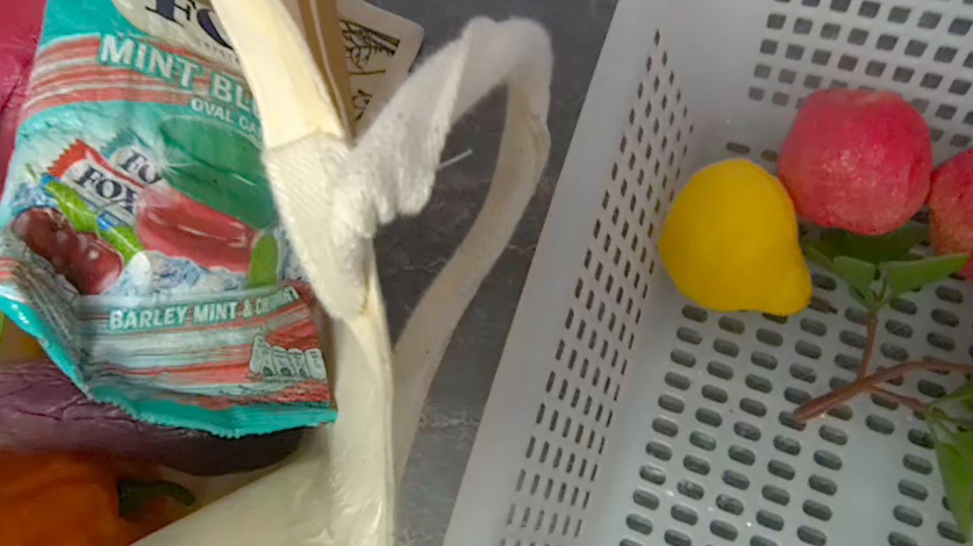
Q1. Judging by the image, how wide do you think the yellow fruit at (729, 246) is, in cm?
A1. 5.2cm wide.

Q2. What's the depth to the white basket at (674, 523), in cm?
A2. Looks like 31.7cm.

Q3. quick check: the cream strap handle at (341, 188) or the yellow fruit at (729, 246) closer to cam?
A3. The cream strap handle.

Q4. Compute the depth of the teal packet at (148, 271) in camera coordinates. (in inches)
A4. Looks like 9.1in.

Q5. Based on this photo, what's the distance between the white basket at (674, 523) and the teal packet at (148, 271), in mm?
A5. 222mm

